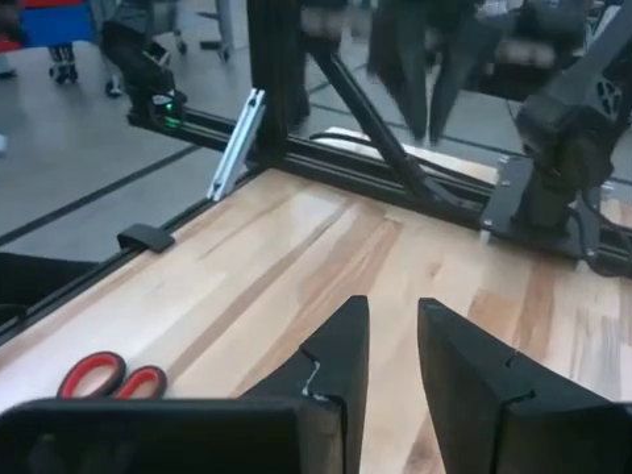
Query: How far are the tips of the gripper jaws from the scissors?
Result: 281mm.
